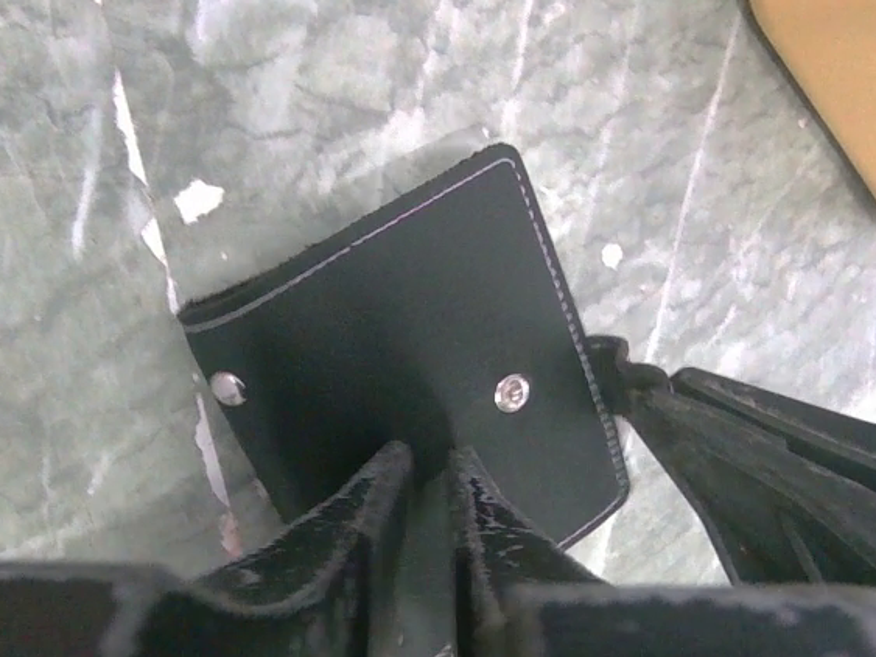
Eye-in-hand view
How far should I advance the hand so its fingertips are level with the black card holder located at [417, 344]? 0.5 in
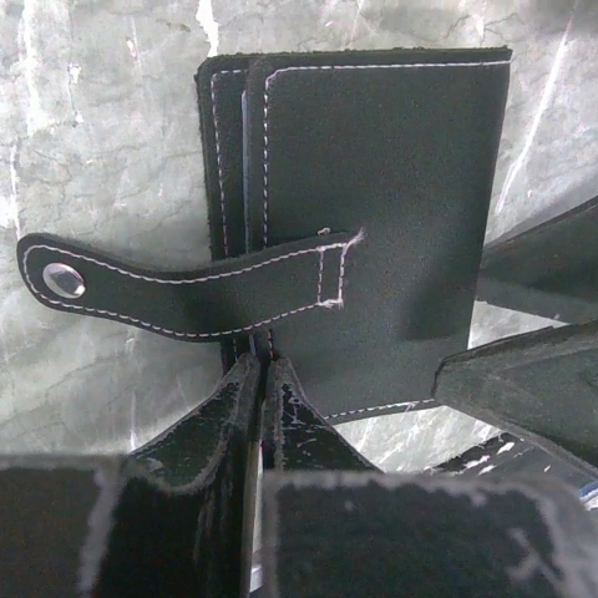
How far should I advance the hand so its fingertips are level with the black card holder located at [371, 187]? 1.0 in
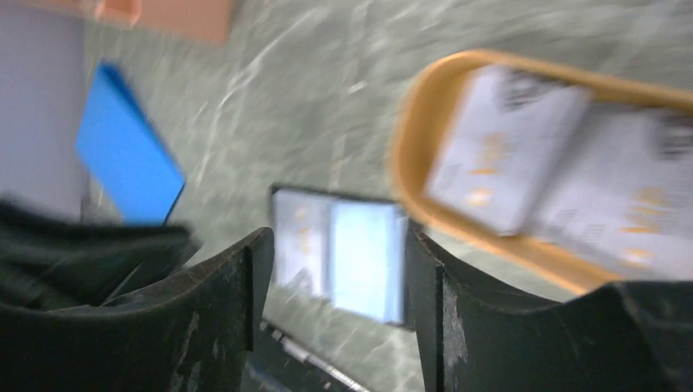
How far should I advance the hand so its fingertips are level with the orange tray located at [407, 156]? 3.4 in
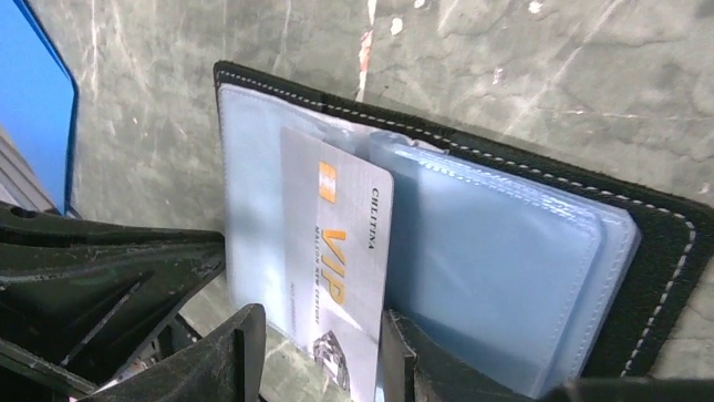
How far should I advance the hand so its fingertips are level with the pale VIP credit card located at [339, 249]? 0.7 in
